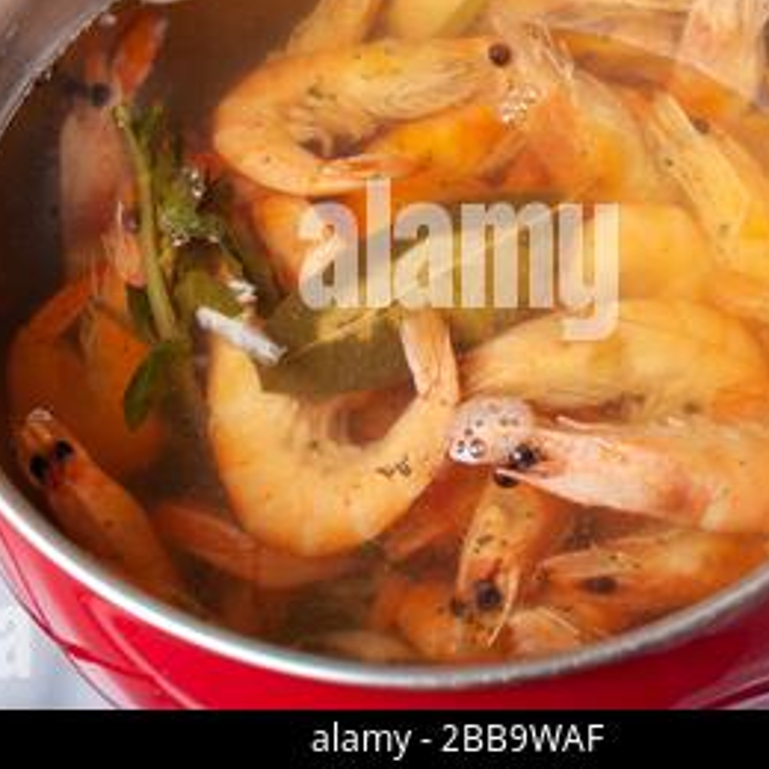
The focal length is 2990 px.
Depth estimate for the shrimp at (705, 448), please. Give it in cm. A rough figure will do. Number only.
59

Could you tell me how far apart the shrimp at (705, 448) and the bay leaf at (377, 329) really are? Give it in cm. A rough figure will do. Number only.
7

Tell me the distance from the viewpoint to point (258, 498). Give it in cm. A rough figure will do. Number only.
60

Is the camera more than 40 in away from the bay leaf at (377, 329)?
No

